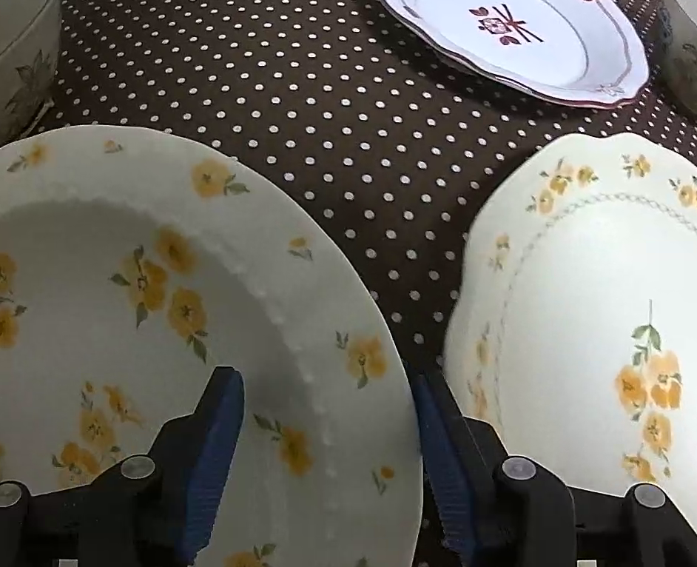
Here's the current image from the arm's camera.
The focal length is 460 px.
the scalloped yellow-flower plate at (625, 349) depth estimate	165 mm
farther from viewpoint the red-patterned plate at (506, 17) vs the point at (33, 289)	the red-patterned plate at (506, 17)
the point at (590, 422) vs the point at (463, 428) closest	the point at (463, 428)
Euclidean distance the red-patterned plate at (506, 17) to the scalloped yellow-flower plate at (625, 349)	203 mm
